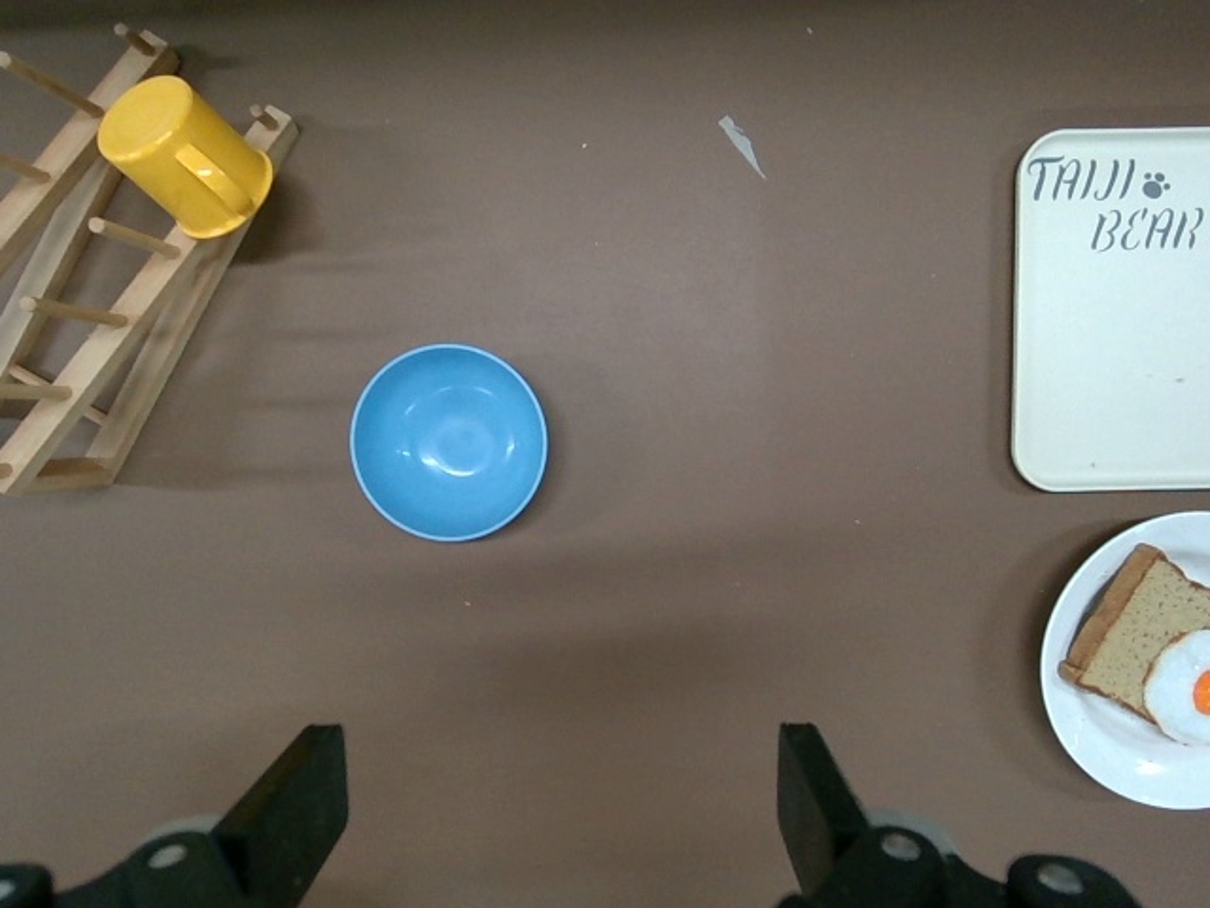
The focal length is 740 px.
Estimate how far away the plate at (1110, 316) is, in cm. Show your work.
Actual span ≈ 26.5 cm
Edge pixels: (1110, 129), (1110, 488)
Span in the image = 488 − 129 = 359 px
Depth = focal length × actual span / span in the image = 740 × 26.5 / 359 = 54.6 cm
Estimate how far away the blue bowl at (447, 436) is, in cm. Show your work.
Actual span ≈ 13.3 cm
Edge pixels: (350, 442), (547, 442)
Span in the image = 547 − 350 = 197 px
Depth = focal length × actual span / span in the image = 740 × 13.3 / 197 = 50.0 cm
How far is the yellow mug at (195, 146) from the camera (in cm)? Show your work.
Actual span ≈ 6.2 cm
Edge pixels: (150, 194), (220, 120)
Span in the image = √((220 − 150)² + (194 − 120)²) = 102 px
Depth = focal length × actual span / span in the image = 740 × 6.2 / 102 = 45.0 cm
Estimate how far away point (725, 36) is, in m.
0.53
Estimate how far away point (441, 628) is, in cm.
55.7
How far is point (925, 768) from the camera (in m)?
0.56
